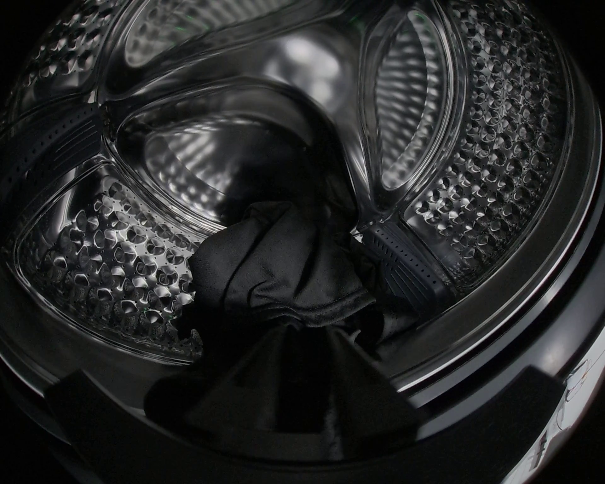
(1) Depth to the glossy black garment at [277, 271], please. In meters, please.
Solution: 0.112 metres.
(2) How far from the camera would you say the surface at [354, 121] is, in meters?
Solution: 0.153 metres.
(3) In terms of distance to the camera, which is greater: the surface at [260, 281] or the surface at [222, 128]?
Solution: The surface at [222, 128].
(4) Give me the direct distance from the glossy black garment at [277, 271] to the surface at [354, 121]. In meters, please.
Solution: 0.177 metres.
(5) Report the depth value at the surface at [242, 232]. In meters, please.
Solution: 0.125 metres.
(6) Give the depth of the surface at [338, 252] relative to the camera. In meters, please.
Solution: 0.133 metres.
